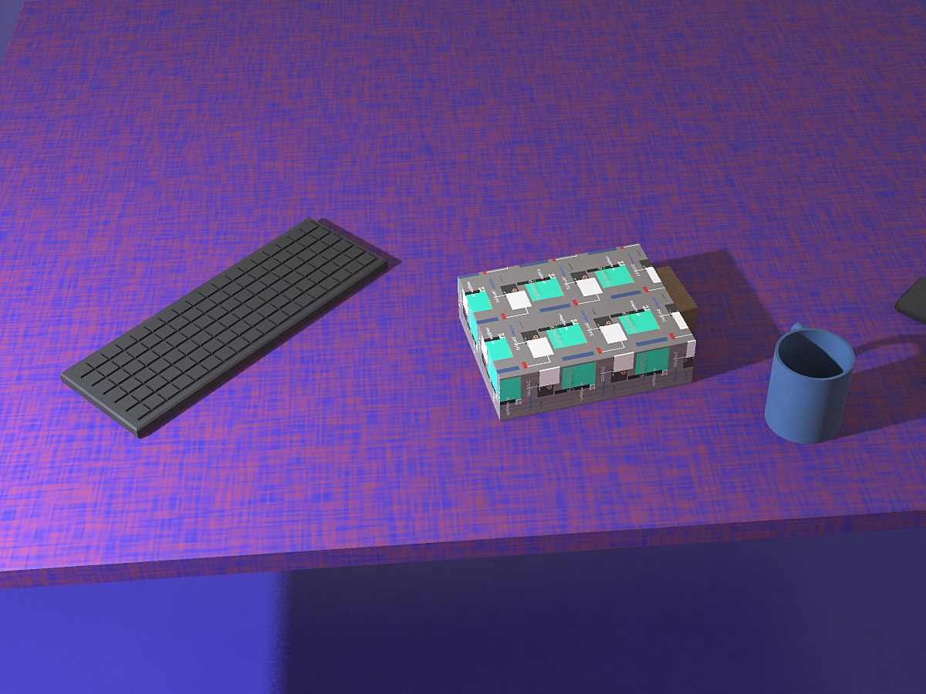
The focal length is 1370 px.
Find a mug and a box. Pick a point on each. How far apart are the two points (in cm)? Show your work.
Mug: at (806, 397), depth ≈ 130.4 cm
Box: at (574, 331), depth ≈ 138.9 cm
Difference in the image plane ≈ 22.3 cm
Depth difference = 138.9 − 130.4 = 8.5 cm
Distance = √(difference in the image plane² + depth difference²) = √(22.3² + 8.5²) = 23.9 cm
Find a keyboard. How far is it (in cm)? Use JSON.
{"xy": [221, 326], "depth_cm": 147.5}
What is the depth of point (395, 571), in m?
2.193
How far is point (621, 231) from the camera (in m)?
1.609
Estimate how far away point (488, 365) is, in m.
1.385
